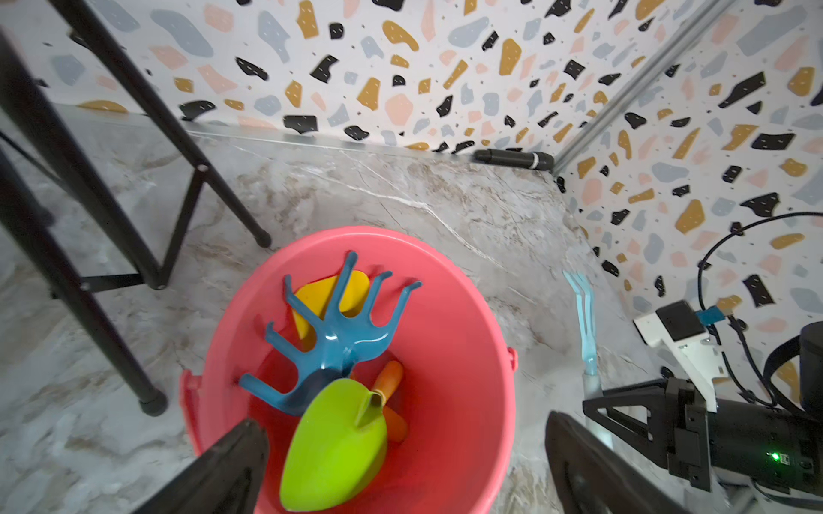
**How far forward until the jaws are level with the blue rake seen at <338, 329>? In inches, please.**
roughly 5.7 inches

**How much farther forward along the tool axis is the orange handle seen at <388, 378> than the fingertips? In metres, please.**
roughly 0.167 metres

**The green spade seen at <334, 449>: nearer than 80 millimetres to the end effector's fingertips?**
no

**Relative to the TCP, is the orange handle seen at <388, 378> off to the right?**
no

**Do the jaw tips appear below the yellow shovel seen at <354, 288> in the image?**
yes

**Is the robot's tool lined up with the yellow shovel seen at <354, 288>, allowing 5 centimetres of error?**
no

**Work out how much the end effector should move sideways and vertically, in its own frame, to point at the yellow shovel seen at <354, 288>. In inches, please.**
left 1.9 inches; down 1.9 inches

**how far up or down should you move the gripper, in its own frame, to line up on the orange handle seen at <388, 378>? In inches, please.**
down 6.1 inches

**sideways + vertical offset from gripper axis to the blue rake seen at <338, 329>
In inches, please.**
left 2.4 inches; down 2.9 inches

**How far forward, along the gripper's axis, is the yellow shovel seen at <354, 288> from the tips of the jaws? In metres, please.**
roughly 0.168 metres

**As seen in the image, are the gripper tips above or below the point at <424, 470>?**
above

